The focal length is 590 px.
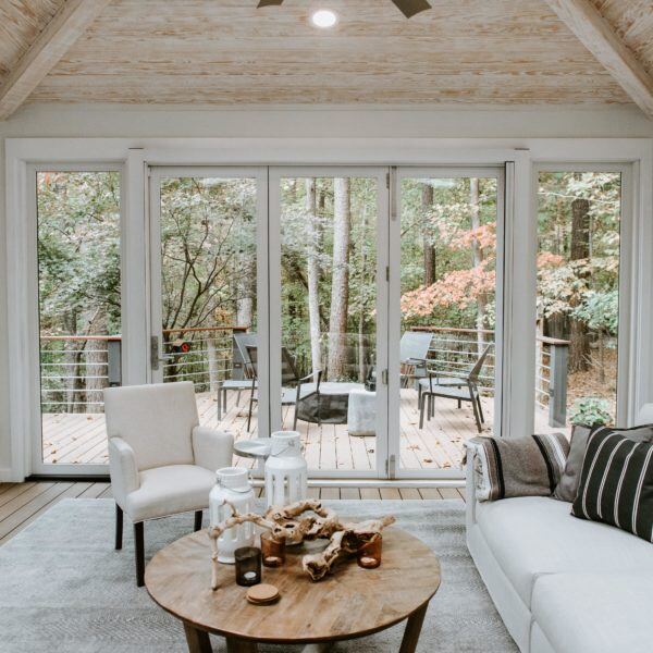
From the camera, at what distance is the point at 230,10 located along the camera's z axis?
131 inches

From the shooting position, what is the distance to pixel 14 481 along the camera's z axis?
419 cm

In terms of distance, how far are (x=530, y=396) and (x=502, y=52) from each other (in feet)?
7.51

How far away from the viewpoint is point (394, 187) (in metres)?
4.14

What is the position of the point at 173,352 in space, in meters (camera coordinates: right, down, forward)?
(-1.10, 0.18, 4.22)

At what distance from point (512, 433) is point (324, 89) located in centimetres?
267

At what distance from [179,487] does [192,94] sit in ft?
8.46

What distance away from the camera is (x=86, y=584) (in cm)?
269

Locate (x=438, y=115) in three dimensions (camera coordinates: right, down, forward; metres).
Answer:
(0.77, -1.45, 4.04)

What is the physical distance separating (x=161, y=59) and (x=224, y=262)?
4.47ft

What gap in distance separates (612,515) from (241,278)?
2.81 metres

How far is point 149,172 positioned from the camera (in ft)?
13.5

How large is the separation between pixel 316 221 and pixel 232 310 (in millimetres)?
876

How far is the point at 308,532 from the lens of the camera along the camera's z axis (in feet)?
6.97

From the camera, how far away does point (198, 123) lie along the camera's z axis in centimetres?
405

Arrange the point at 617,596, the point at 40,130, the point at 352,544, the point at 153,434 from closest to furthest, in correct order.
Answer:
the point at 617,596, the point at 352,544, the point at 153,434, the point at 40,130

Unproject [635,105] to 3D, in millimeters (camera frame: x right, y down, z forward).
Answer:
(2105, -1511, 4012)

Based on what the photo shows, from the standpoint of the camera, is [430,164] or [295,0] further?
[430,164]

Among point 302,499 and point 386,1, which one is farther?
point 386,1

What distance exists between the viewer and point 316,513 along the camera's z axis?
7.36 feet

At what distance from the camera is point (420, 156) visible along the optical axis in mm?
4027

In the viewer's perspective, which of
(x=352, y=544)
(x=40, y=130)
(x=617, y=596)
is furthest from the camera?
(x=40, y=130)
